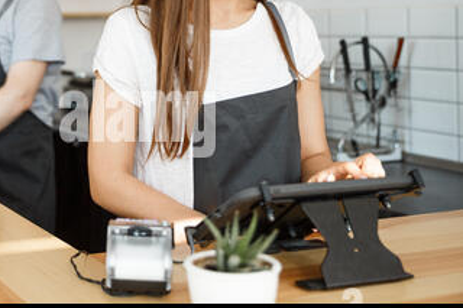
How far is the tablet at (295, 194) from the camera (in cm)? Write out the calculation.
Edge pixels: (186, 229), (423, 179)
Real size ~ 33.3 cm
Size in pixels = sqrt((423 - 186)**2 + (229 - 179)**2) = 242 px
Focal length ~ 760 px
Depth = focal length * real size / size in pixels = 760 * 33.3 / 242 = 104.6 cm
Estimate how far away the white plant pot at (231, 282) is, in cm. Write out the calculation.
Edge pixels: (184, 270), (281, 270)
Real size ~ 11.0 cm
Size in pixels = 281 - 184 = 97 px
Depth = focal length * real size / size in pixels = 760 * 11.0 / 97 = 86.2 cm
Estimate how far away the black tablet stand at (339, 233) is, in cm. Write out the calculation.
Edge pixels: (214, 211), (419, 193)
Real size ~ 28.7 cm
Size in pixels = sqrt((419 - 214)**2 + (211 - 193)**2) = 206 px
Depth = focal length * real size / size in pixels = 760 * 28.7 / 206 = 105.9 cm
